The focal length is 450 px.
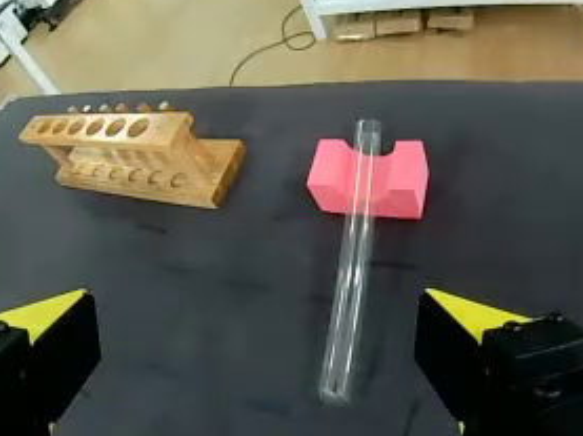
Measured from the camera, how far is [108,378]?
32.4cm

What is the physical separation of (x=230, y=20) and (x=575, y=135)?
213.9cm

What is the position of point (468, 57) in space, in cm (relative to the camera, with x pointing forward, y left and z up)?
(141.3, -63.4, 54.3)

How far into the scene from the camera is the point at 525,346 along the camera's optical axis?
73 millimetres

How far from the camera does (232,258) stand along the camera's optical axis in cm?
35.2

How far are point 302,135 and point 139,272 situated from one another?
0.625 ft

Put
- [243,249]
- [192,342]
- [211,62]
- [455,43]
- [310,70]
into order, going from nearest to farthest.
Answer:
[192,342], [243,249], [455,43], [310,70], [211,62]

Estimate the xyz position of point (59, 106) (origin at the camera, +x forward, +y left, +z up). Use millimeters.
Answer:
(604, 357, 162)

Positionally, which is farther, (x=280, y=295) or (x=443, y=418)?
(x=280, y=295)

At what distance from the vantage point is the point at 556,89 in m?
0.324

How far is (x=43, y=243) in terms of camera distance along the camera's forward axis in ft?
1.446

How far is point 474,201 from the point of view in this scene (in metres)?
0.304

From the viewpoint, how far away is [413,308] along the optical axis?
28.0cm

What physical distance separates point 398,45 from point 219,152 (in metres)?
1.400

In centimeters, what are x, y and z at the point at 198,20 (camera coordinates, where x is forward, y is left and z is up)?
(226.0, 51.5, 109.0)

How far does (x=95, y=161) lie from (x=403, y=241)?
344 mm

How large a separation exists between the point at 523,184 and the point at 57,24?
12.956ft

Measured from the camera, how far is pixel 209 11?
2.270 metres

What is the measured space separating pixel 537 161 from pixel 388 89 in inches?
6.20

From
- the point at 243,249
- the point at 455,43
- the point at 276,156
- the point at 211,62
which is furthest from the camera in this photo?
the point at 211,62

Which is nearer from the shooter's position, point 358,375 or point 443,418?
point 443,418

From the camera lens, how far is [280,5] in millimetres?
2036

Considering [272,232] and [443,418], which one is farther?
[272,232]
